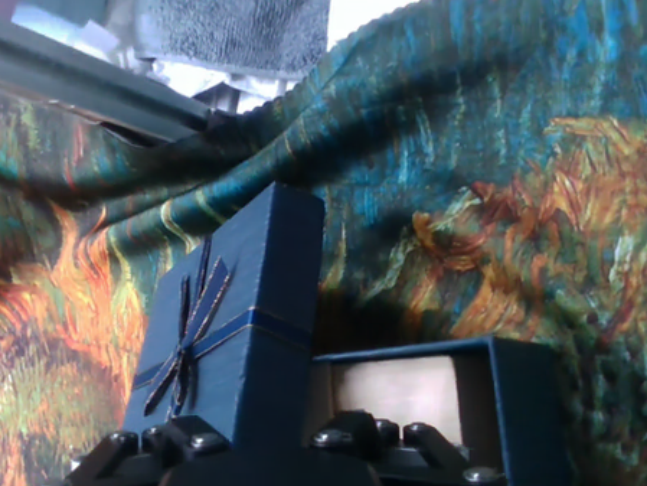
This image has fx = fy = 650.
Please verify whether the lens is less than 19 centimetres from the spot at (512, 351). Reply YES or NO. NO
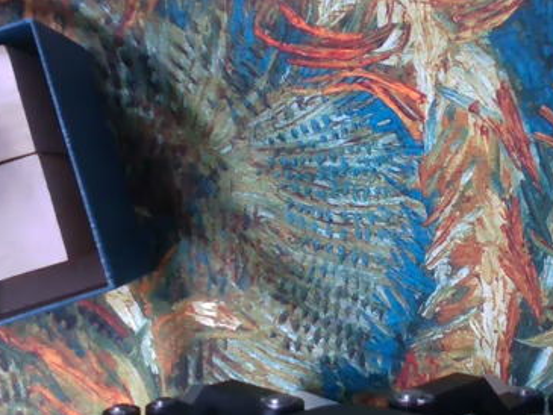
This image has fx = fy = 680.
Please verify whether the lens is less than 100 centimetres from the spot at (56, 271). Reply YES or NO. YES
